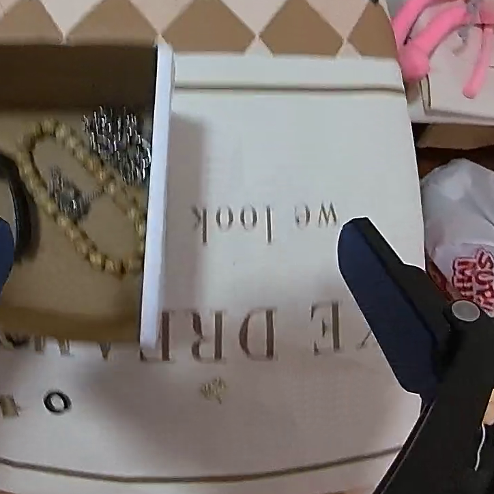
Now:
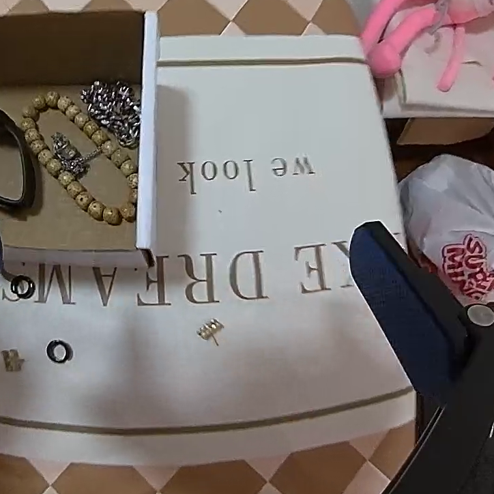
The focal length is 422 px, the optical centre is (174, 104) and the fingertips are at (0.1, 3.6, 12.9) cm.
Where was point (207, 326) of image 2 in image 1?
[211, 384]
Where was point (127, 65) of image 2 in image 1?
[136, 93]
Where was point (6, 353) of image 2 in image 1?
[2, 398]
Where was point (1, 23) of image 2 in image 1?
out of view
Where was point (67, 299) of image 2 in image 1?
[65, 350]
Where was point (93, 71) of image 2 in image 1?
[97, 96]
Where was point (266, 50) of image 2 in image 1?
[295, 74]
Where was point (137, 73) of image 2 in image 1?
[147, 104]
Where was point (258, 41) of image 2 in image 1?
[286, 63]
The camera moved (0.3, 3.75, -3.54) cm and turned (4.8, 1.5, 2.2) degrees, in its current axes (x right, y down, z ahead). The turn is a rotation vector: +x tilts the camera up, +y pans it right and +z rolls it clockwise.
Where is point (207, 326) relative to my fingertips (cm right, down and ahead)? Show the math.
Match in image 1: (211, 384)
Lens distortion: too large to triangulate
Estimated depth ≈ 20.3 cm
Right of the camera ≈ 1.7 cm
Down from the camera ≈ 11.9 cm
Offset = (right, down, depth) - fingertips = (1.7, 11.9, 20.3) - (0.1, 3.6, 12.9) = (1.6, 8.3, 7.4) cm
Between the fingers? no
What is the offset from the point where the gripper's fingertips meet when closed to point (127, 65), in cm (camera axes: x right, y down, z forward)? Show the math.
Match in image 1: (136, 93)
Lens distortion: small
Corrected for the turn = (136, 93) rotated by (-4.8, -1.5, -2.2) degrees = (125, 130)
Parallax in y = 130 - 65 = 65 px
Pixels from centre = 130 - 104 = 26 px
Depth = (focal length * move down - pixels from centre * move ahead) / parallax = (422 * 3.75 - 26 * (-3.54)) / 65 = (1582.5 - (-92.04)) / 65 = 1674.54 / 65 = 25.8 cm
Right of the camera = (x - centre x) * depth / focal length = (127 - 174) * 25.8 / 422 = -2.9 cm
Down from the camera = (y - centre y) * depth / focal length = (65 - 104) * 25.8 / 422 = -2.4 cm
Offset = (right, down, depth) - fingertips = (-2.9, -2.4, 25.8) - (0.1, 3.6, 12.9) = (-3.0, -6.0, 12.9) cm
Between the fingers? no
